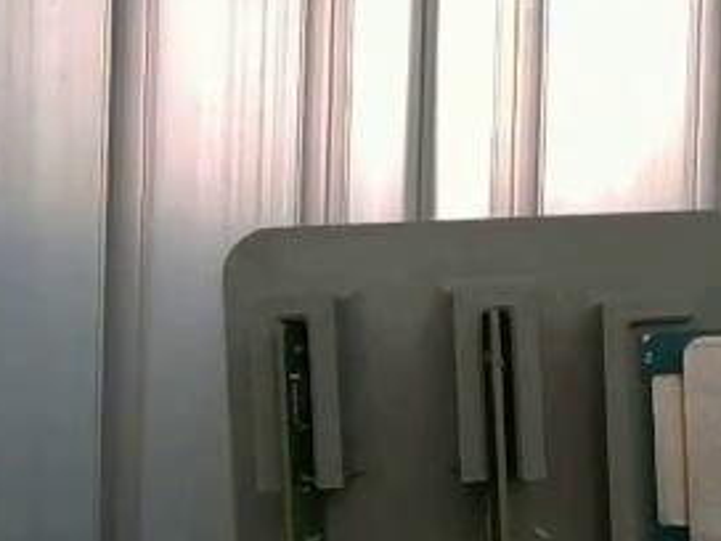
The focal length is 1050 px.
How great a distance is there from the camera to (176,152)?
0.731ft

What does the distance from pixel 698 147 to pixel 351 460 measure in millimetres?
97

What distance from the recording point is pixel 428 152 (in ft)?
0.722

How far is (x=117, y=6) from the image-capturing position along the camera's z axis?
23.0 centimetres

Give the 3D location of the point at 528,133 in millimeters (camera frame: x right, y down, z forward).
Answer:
(35, -28, 219)

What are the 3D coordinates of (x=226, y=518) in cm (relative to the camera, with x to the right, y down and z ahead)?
(-2.7, 5.1, 21.2)

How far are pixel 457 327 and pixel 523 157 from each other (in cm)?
5.0

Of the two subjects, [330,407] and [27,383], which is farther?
[27,383]

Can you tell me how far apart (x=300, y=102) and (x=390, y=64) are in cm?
2.0

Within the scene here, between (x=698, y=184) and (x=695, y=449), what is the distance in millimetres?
58

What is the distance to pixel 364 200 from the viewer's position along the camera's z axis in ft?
0.718

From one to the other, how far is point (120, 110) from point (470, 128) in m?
0.073

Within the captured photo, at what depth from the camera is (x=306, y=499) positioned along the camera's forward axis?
19.0cm

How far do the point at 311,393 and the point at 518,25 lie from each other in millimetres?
91

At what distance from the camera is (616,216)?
209mm

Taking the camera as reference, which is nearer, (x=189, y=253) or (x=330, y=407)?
(x=330, y=407)

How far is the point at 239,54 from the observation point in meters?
0.224

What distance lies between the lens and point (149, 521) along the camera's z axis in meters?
0.214

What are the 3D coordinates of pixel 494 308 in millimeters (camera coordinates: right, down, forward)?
(24, 7, 182)

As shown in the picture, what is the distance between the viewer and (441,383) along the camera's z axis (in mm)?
205
